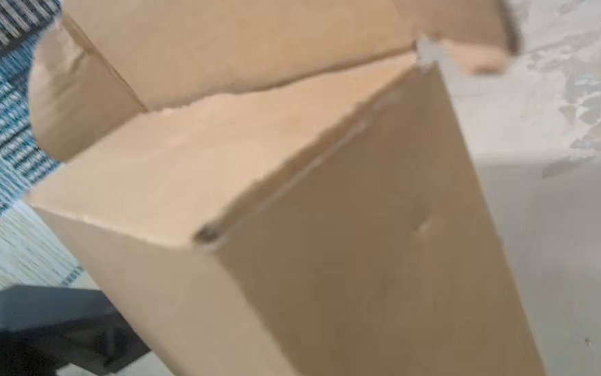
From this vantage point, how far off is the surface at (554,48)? Close to 366 mm.
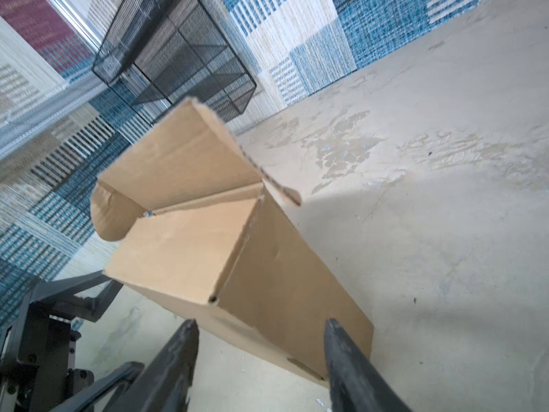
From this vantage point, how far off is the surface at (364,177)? Close to 302 mm.
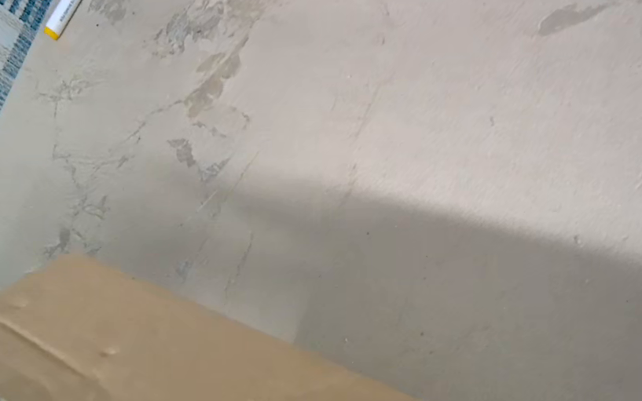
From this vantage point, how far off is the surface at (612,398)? Close to 214 mm.
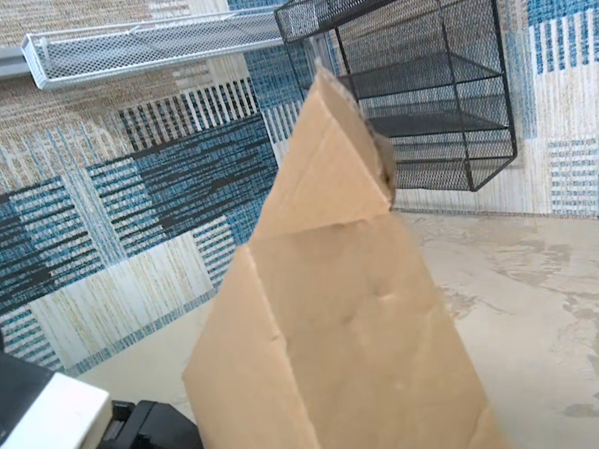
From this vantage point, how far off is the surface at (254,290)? Close to 106 mm.
